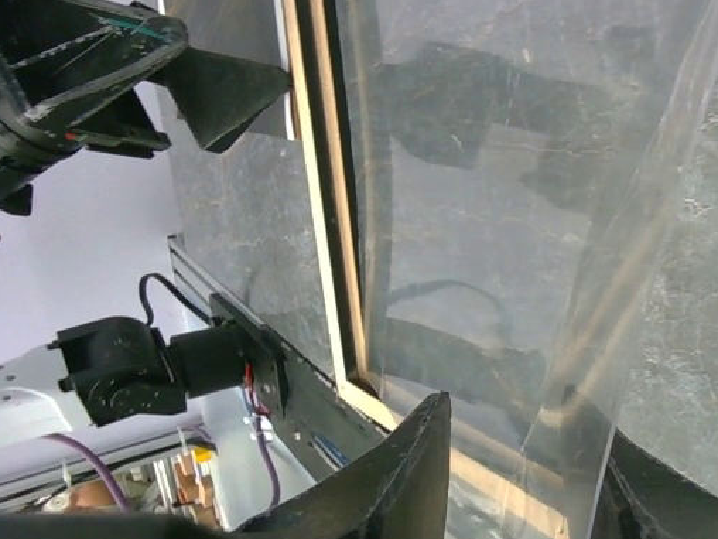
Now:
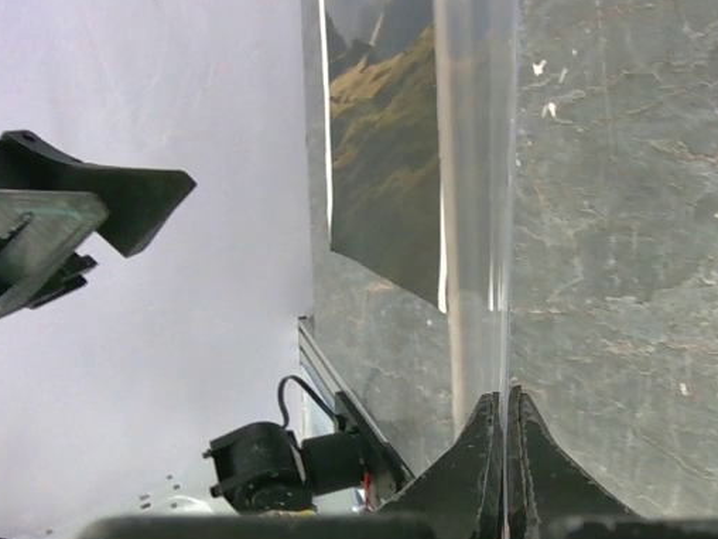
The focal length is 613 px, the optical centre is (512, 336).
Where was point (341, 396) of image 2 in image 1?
[216, 298]
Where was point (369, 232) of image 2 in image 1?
hidden
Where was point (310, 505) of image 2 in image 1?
[184, 408]
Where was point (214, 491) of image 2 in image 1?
[63, 385]
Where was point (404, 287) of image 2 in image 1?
[253, 123]
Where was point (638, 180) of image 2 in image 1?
out of view
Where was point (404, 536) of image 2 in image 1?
on the gripper
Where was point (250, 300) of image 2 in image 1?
[107, 217]
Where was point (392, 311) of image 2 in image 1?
[247, 166]
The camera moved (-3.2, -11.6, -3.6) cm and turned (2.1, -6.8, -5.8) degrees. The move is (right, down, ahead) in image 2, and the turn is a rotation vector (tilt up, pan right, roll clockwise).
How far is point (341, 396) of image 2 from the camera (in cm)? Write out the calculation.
In image 1: (216, 298)
Lens distortion: small
Without the rotation = (216, 298) rotated by (-2.1, 6.8, 5.8) degrees = (306, 297)
Parallax in y = 297 - 396 = -99 px
Pixels from centre = 297 - 336 = -39 px
Depth = (focal length * move down - pixels from centre * move ahead) / parallax = (613 * (-11.6) - (-39) * (-3.6)) / (-99) = (-7110.8 - 140.4) / (-99) = -7251.2 / (-99) = 73.2 cm
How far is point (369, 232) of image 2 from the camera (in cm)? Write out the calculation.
In image 1: hidden, so can't triangulate
Estimated depth: about 57.3 cm
